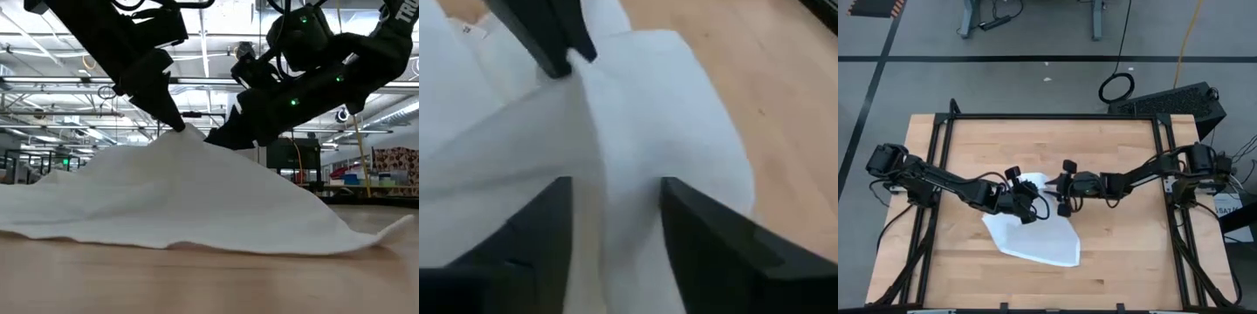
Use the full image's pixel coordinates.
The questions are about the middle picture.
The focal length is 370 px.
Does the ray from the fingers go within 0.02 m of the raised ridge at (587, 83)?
no
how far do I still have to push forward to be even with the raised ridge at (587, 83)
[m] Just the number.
0.007
